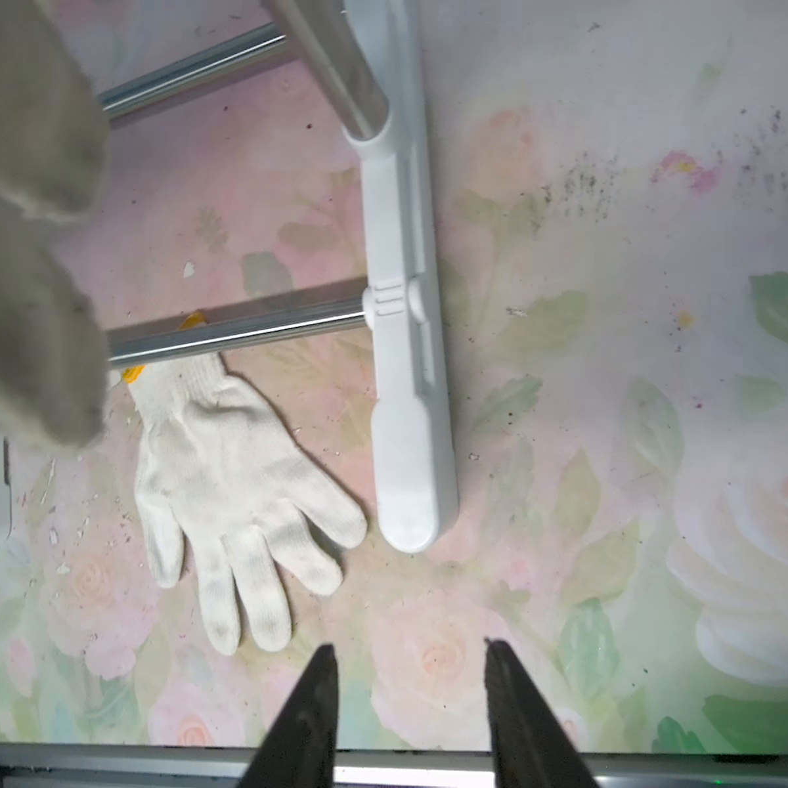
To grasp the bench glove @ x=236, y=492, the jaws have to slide left.
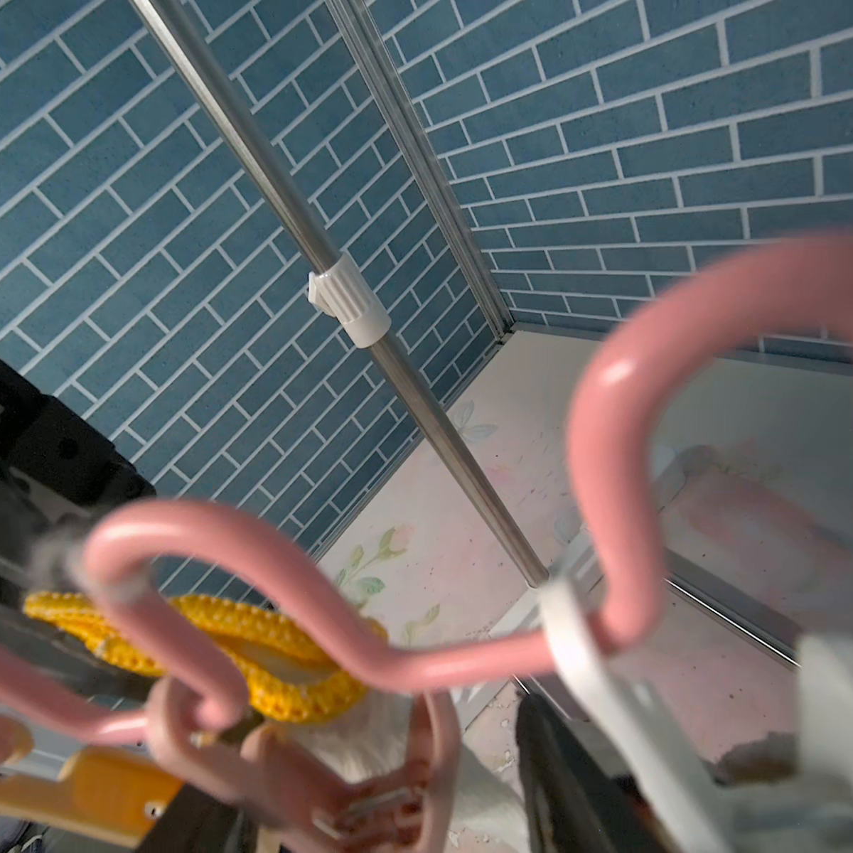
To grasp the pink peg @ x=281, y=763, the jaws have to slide left.
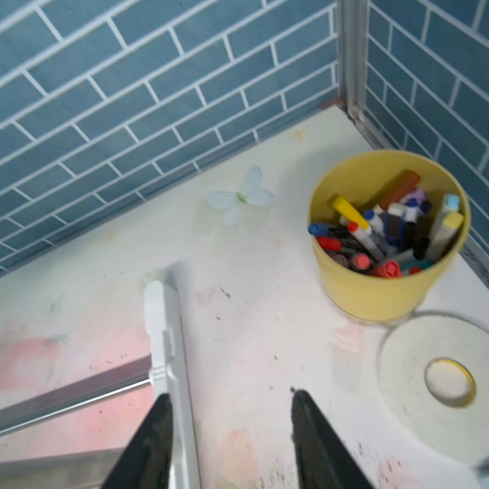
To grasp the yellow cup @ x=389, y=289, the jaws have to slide right.
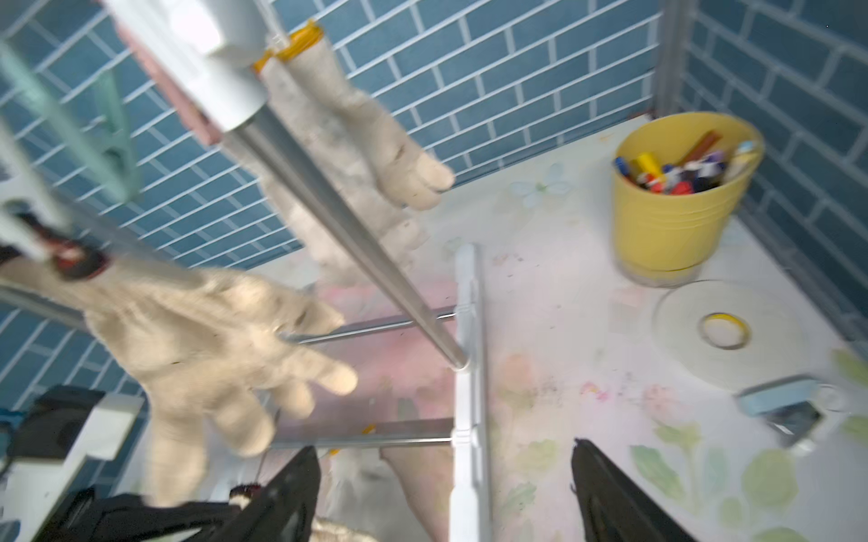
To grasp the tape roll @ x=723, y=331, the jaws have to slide right.
